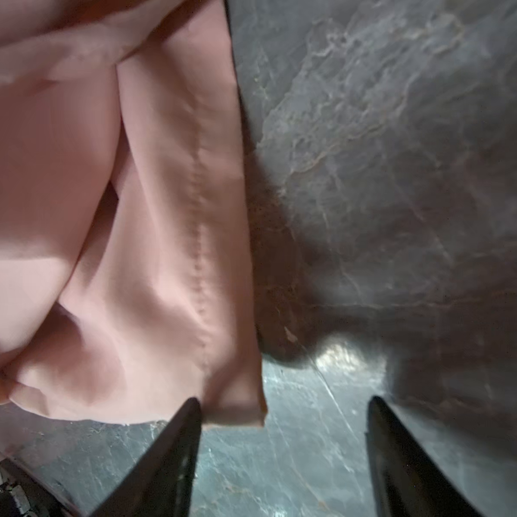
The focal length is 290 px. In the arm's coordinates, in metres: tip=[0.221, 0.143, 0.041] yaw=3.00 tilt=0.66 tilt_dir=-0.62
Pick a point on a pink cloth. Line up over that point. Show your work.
Pink cloth: at (61, 289)
Going straight down, the gripper lands at: (317, 371)
Offset right in the image ≈ -0.109 m
Offset up in the image ≈ 0.027 m
Image right, in the arm's axes = (cos(yaw), sin(yaw)) = (cos(3.00), sin(3.00)) = (-0.990, 0.141)
Image up, in the arm's axes = (-sin(yaw), cos(yaw)) = (-0.141, -0.990)
Move = offset right × image right + offset up × image up = -0.109 × (-0.990, 0.141) + 0.027 × (-0.141, -0.990) = (0.104, -0.042) m
Target = tip + move = (0.221, 0.143) + (0.104, -0.042) = (0.325, 0.101) m
Length of the move = √(0.104² + (-0.042)²) = 0.112 m
Lined up before the move (within 0.02 m)? 0.112 ≥ 0.02, so no
